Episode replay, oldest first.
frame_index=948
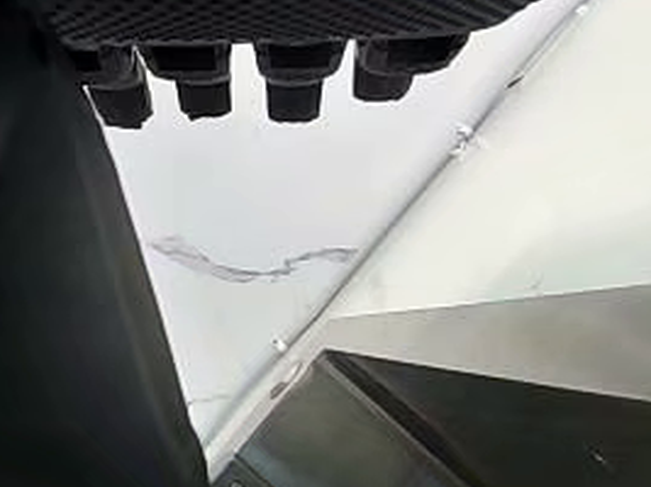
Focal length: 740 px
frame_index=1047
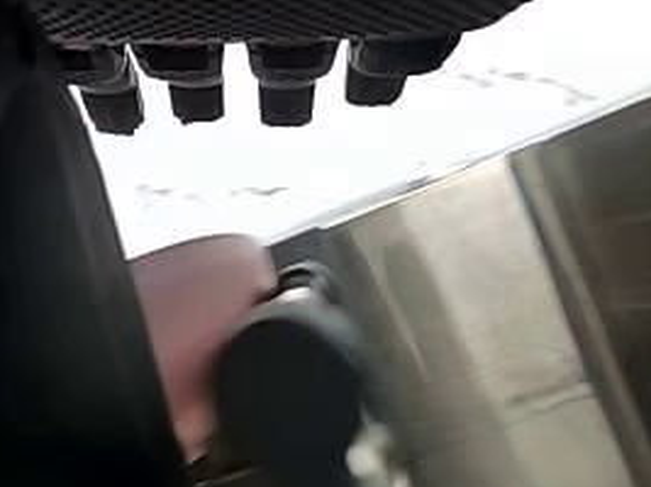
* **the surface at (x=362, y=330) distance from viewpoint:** 213 millimetres
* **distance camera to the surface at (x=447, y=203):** 213 millimetres
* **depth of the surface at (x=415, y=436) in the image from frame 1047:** 213 millimetres
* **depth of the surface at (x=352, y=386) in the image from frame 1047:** 108 millimetres
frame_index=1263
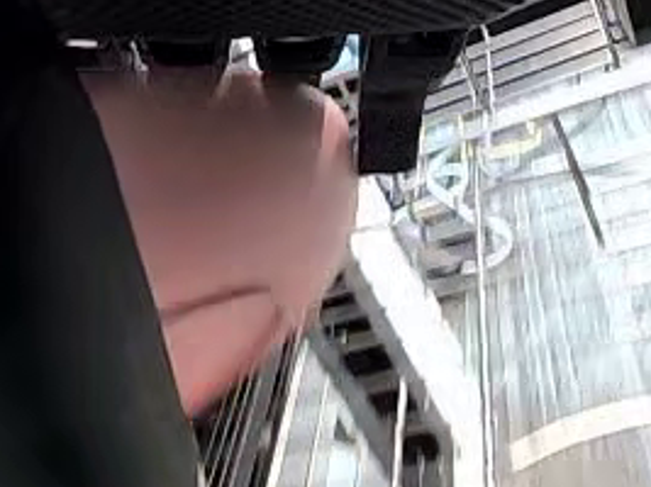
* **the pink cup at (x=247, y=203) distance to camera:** 107 millimetres
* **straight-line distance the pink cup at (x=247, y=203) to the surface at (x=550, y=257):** 922 millimetres
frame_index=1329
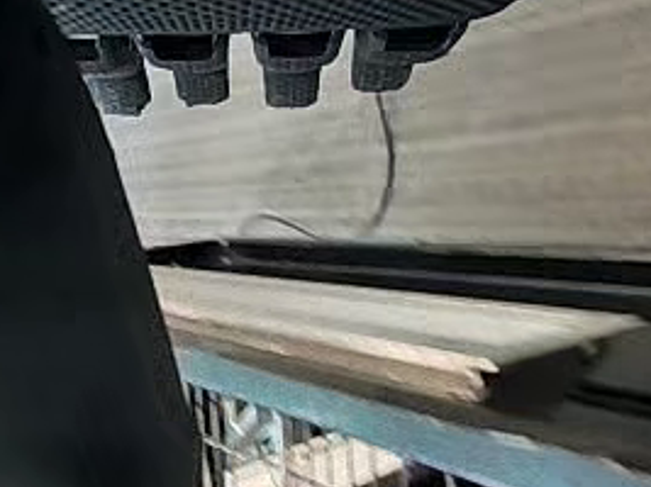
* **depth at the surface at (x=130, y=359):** 59 millimetres
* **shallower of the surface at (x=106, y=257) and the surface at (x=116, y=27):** the surface at (x=106, y=257)
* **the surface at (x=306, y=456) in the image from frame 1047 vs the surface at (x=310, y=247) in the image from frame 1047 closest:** the surface at (x=306, y=456) in the image from frame 1047
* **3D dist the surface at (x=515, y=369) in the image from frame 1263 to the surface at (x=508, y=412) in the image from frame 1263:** 61 millimetres
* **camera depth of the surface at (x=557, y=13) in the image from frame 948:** 569 millimetres
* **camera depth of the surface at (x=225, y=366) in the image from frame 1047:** 106 millimetres
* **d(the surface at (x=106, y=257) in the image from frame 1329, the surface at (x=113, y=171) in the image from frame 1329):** 9 millimetres
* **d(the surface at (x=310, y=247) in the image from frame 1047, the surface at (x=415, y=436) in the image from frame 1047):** 61 millimetres
